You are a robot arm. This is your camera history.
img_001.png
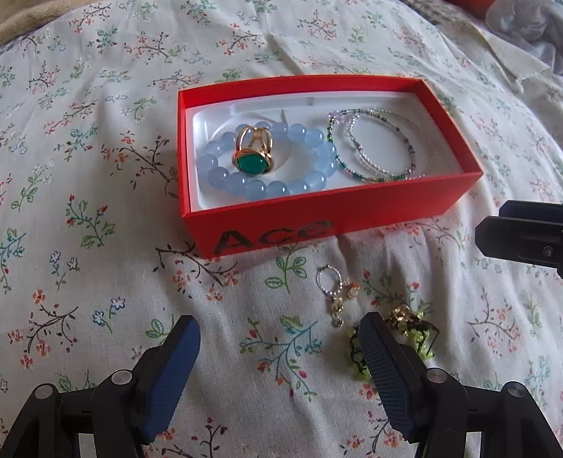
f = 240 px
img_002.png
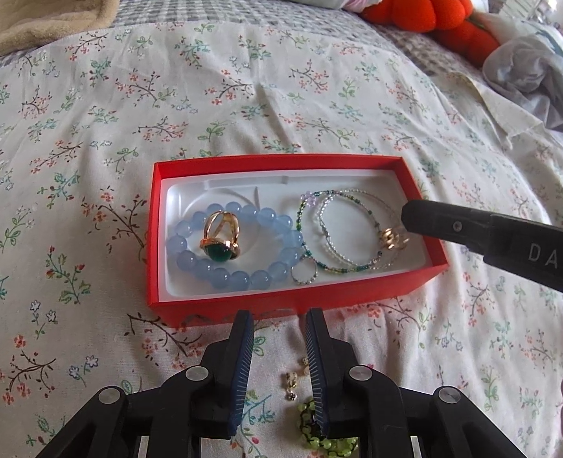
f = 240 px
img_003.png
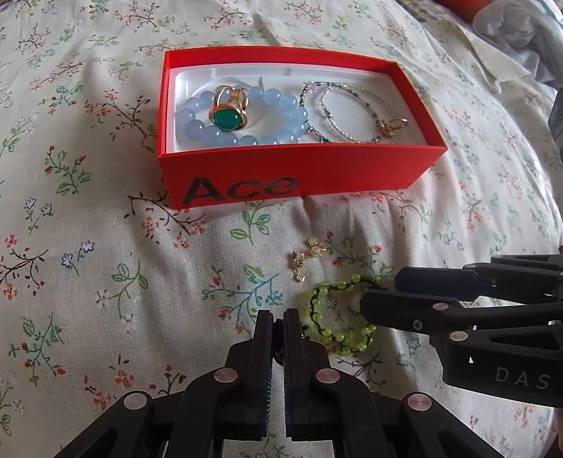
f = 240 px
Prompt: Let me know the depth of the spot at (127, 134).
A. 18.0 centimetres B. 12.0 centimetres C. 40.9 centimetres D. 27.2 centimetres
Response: A. 18.0 centimetres

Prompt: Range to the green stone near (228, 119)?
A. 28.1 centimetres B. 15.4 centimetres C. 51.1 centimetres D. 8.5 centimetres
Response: B. 15.4 centimetres

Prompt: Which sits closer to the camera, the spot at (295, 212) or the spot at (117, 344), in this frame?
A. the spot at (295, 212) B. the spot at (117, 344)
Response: B. the spot at (117, 344)

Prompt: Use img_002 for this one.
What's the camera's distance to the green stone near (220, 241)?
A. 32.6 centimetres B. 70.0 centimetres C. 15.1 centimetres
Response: C. 15.1 centimetres

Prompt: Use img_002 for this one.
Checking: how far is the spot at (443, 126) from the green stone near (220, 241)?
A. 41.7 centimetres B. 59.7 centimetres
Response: A. 41.7 centimetres

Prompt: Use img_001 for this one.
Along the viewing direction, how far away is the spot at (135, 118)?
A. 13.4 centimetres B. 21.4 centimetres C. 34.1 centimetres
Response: B. 21.4 centimetres

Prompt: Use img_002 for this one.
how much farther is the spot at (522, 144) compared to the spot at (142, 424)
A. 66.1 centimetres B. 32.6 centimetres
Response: B. 32.6 centimetres

